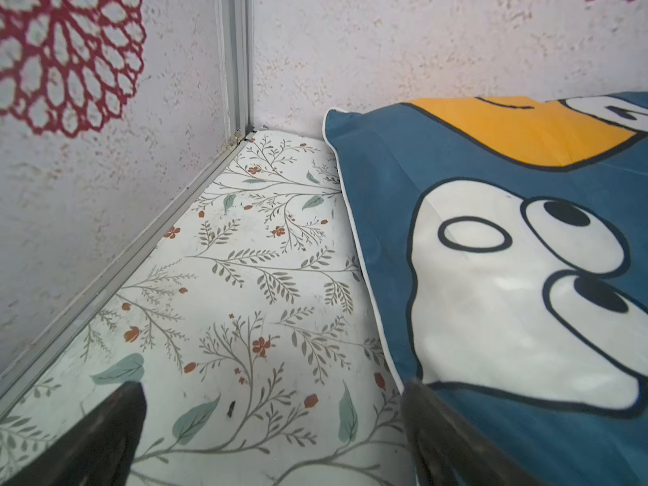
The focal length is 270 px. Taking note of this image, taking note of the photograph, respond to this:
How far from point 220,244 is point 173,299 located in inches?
2.59

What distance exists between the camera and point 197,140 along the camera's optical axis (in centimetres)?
34.7

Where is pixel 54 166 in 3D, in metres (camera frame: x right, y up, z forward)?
(-0.220, 0.059, 0.193)

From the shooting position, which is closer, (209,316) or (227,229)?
(209,316)

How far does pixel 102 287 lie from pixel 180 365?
0.15m

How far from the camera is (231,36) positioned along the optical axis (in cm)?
34.6

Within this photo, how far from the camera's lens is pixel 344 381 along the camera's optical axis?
7.62 inches

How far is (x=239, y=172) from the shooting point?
1.105ft

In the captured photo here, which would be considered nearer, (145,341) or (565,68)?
(145,341)

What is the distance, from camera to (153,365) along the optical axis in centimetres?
17.9

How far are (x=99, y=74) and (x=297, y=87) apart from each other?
0.854ft

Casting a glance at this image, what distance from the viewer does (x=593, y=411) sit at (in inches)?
4.63

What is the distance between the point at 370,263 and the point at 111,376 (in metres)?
0.20

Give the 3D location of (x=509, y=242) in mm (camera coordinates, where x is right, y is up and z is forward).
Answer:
(102, 0, 167)

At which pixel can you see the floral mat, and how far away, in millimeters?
(229, 294), 223 millimeters

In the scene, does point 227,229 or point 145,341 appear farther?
point 227,229

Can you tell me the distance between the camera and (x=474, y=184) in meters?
0.20

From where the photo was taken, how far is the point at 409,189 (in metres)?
0.21
